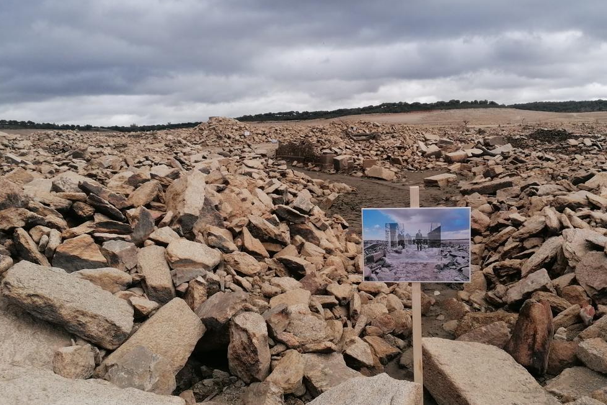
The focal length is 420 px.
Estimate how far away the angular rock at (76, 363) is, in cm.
306.2
